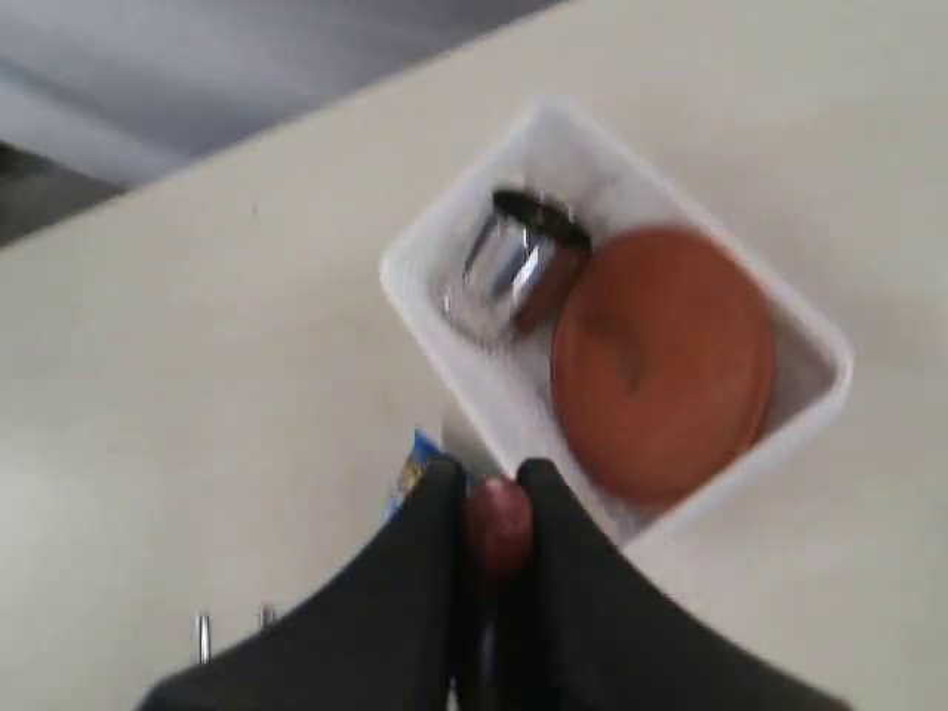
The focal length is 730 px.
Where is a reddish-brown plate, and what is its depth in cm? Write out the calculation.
Position in the image: (662, 366)
Edge pixels: (565, 434), (755, 285)
Span in the image = sqrt((755 - 565)^2 + (434 - 285)^2) = 241 px
Actual span: about 12.7 cm
Distance = focal length * actual span / span in the image = 730 * 12.7 / 241 = 38.5 cm
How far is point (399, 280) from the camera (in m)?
0.416
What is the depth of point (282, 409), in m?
0.567
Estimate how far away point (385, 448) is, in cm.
50.2
